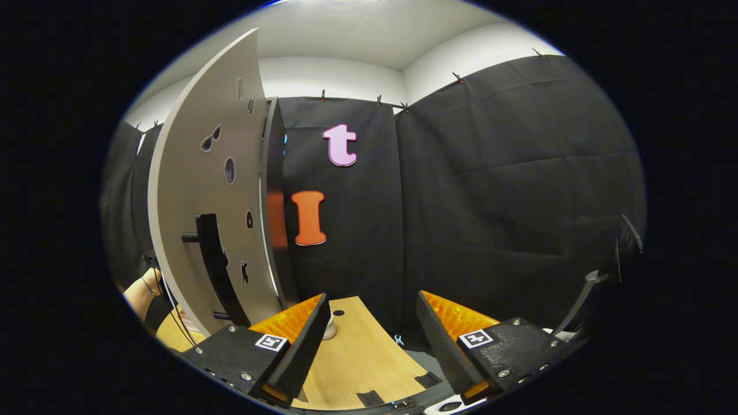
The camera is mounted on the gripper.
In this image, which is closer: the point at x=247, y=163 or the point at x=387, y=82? the point at x=247, y=163
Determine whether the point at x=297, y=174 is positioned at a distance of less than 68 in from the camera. yes
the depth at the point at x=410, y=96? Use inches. 59.6 in
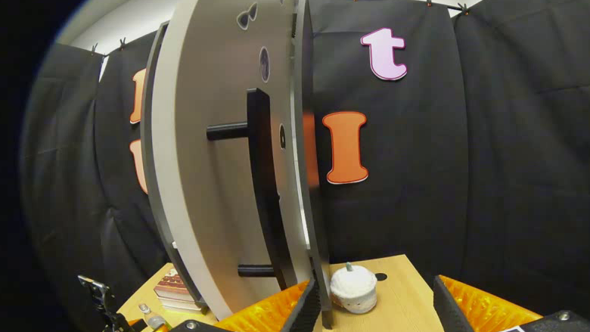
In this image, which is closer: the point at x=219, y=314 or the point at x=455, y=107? the point at x=219, y=314
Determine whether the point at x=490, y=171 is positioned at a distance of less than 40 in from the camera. yes
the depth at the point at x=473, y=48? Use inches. 27.2 in
